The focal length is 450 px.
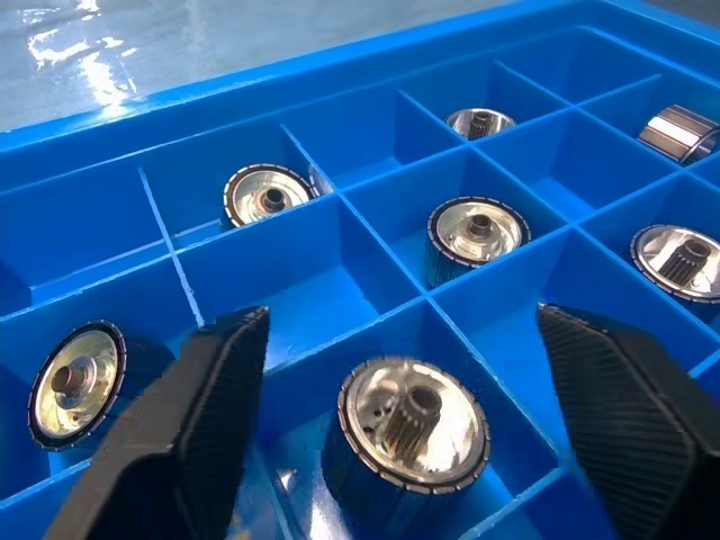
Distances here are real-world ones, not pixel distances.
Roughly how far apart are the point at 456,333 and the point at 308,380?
42 mm

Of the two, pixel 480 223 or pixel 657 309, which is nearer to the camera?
pixel 657 309

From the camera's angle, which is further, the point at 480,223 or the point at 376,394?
the point at 480,223

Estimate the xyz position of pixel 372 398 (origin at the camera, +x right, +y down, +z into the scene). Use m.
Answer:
(0.004, 0.030, 0.103)

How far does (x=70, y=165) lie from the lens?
0.15 metres

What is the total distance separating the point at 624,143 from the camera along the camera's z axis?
0.18 m

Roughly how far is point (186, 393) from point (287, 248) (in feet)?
0.31

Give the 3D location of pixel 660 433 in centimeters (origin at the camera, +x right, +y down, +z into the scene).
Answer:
(4.4, 2.4, 6.3)

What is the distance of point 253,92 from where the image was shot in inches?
6.52

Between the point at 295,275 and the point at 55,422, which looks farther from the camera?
the point at 295,275

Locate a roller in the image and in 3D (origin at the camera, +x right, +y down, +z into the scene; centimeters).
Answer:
[413,433], at (1.3, 3.7, 9.9)

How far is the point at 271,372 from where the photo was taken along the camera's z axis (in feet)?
0.36

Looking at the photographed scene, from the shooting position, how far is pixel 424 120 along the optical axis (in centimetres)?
19.0

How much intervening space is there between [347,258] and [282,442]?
0.232 ft

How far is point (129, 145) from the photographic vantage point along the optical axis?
0.15 meters

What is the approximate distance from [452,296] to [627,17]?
6.86 inches

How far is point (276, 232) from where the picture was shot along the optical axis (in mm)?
151

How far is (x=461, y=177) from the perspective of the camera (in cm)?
18.1
